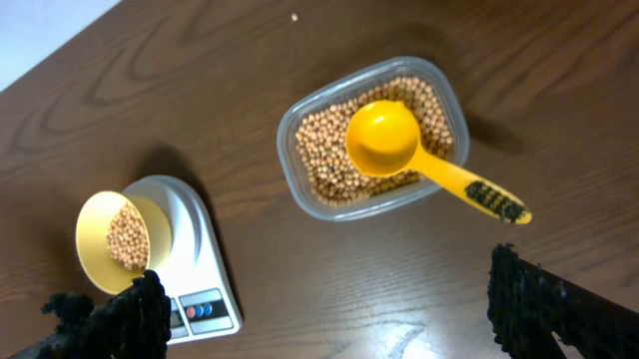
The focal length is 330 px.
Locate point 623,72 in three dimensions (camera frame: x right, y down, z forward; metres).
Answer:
(0.265, -0.091, 0.278)

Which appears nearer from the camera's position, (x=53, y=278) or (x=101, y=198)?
(x=101, y=198)

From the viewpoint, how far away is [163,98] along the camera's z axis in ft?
1.444

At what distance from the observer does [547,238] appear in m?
0.298

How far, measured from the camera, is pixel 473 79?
315mm

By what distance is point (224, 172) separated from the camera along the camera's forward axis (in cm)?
41.2

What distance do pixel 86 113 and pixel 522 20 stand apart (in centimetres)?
57.9

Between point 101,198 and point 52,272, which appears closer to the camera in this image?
point 101,198

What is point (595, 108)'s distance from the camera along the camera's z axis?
0.931 feet

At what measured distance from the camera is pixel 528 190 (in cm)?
30.2

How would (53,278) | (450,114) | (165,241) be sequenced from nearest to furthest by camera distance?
1. (450,114)
2. (165,241)
3. (53,278)

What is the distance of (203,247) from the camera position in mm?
397

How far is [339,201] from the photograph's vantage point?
1.004 ft

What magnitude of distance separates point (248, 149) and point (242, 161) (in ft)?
0.056

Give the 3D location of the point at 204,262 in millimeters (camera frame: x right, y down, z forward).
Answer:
(-138, 105, 398)

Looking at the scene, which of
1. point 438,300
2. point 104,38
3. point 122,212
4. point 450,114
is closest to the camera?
point 450,114

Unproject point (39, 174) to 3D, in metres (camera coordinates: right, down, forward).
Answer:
(-0.460, -0.006, 0.532)

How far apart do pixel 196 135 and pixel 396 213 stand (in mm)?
273

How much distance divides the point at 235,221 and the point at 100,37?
347mm

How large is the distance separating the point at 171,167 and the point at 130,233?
9.9 cm

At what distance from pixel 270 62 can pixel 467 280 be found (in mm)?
324

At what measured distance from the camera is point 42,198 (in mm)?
531

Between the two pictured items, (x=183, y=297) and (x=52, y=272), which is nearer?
(x=183, y=297)
